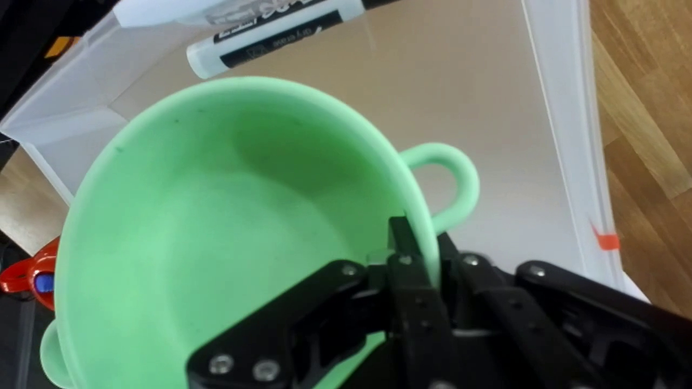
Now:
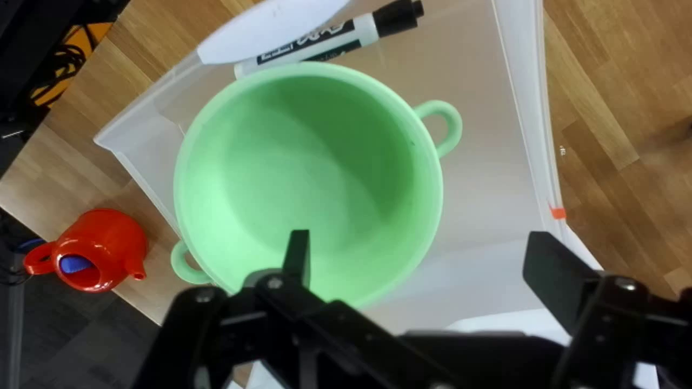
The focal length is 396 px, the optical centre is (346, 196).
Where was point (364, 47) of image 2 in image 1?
[346, 23]
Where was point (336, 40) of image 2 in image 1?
[309, 11]
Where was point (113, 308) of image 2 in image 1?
hidden
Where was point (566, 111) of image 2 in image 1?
[607, 125]
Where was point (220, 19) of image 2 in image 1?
hidden
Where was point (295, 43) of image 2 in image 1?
[259, 17]
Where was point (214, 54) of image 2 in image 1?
[137, 16]
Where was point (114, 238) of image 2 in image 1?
hidden
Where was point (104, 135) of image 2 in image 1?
[10, 122]
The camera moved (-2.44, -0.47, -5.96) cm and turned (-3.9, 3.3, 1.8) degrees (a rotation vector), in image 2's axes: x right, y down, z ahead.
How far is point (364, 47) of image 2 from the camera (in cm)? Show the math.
Same point in image 1: (346, 23)
Lens distortion: small
Without the rotation = (346, 23) rotated by (3.9, -3.3, -1.8) degrees = (317, -10)
Shift in y = -10 - 47 = -57 px
Pixels from centre = -10 - 196 = -206 px
Depth = (focal length × move down - pixels from centre × move ahead) / shift = (396 × (-0.47) - (-206) × (-5.96)) / (-57) = (-186.12 - 1227.76) / (-57) = -1413.88 / (-57) = 24.8 cm
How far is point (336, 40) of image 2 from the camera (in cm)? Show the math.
Same point in image 1: (309, 11)
Lens distortion: small
Without the rotation = (309, 11) rotated by (3.9, -3.3, -1.8) degrees = (278, -23)
Shift in y = -23 - 40 = -63 px
Pixels from centre = -23 - 196 = -219 px
Depth = (focal length × move down - pixels from centre × move ahead) / shift = (396 × (-0.47) - (-219) × (-5.96)) / (-63) = (-186.12 - 1305.24) / (-63) = -1491.36 / (-63) = 23.7 cm
